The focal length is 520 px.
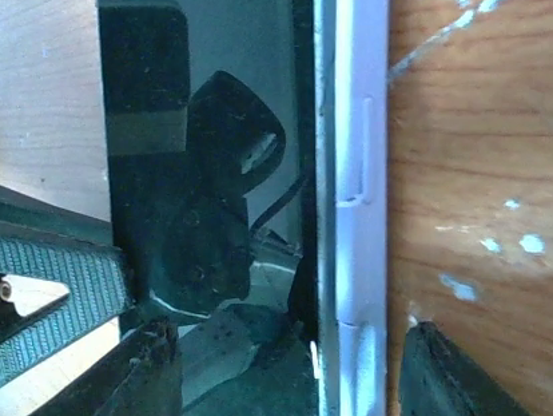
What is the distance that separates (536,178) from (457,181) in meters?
0.013

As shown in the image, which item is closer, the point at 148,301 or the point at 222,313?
the point at 222,313

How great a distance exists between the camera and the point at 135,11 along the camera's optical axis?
0.116 meters

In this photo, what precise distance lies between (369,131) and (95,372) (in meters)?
0.054

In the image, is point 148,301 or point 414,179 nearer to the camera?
point 414,179

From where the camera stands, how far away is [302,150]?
0.301 ft

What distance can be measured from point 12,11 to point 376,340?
0.734 feet

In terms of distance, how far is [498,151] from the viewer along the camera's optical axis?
80 millimetres

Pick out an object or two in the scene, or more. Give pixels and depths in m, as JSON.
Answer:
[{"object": "phone case", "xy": [357, 110], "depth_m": 0.084}]

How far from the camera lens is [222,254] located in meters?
0.110

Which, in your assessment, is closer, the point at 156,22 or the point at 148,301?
the point at 156,22

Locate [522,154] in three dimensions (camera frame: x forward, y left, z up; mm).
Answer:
(78, -37, 8)

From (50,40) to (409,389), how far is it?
18.7 cm

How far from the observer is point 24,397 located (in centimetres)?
31.0

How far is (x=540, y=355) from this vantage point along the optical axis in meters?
0.082

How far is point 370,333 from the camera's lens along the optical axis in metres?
0.094

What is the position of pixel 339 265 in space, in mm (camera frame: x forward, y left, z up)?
(90, -11, -10)

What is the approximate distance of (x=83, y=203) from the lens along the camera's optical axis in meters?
0.204
